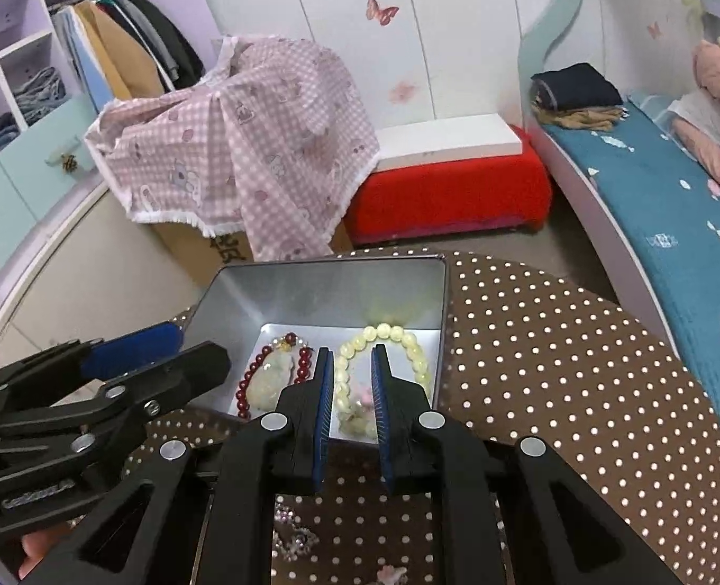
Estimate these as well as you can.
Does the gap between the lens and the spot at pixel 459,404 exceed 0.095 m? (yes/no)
Yes
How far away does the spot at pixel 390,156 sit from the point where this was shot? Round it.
About 1.06 m from the camera.
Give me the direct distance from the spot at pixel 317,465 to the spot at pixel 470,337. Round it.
Just about 0.15 m.
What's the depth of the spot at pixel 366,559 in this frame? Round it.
It's roughly 0.13 m from the lens.
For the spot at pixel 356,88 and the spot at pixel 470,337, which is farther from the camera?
I think the spot at pixel 356,88.
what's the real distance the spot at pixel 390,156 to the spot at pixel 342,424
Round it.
roughly 1.04 m
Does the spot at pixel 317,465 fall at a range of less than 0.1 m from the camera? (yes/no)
Yes
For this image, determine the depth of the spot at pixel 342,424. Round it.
I'd estimate 0.18 m.
